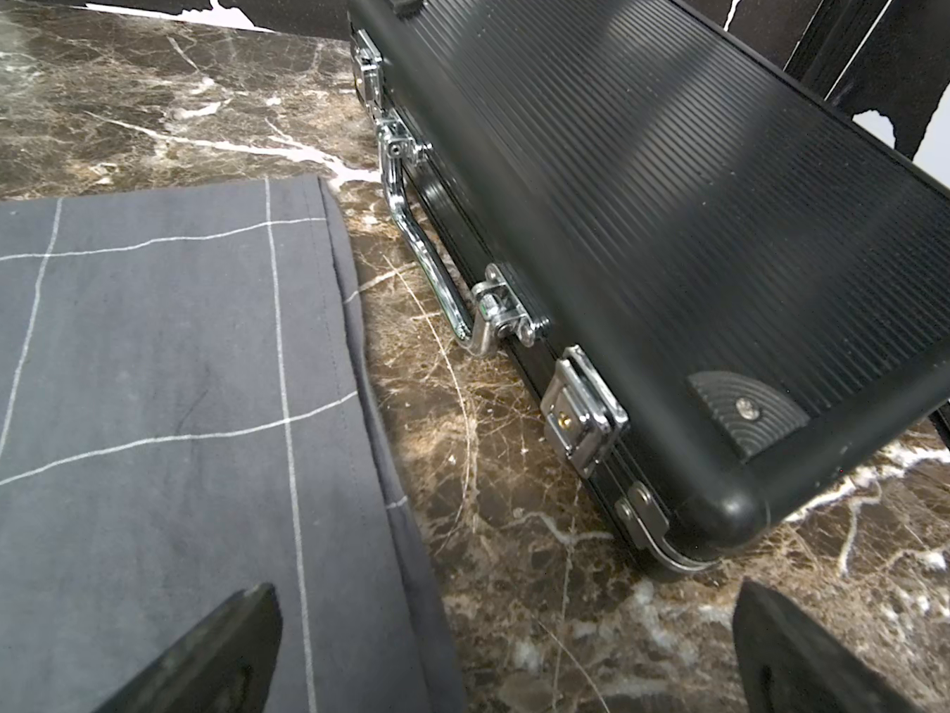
Q1. How far in front of the tool tip does the black rigid case at (725, 244) sit along the gripper's axis, ignoring sideways offset, in meters?
A1. 0.104

Q2. From the fingertips, how far forward (along the gripper axis) is the cloth at (110, 446), in meters?
A2. 0.063

Q3. Whether the black rigid case at (725, 244) is to the gripper's right.
A3. Yep

Q4. What's the left-right separation from the fingertips to the cloth at (110, 446), in meters? Positive means right.
A4. -0.133

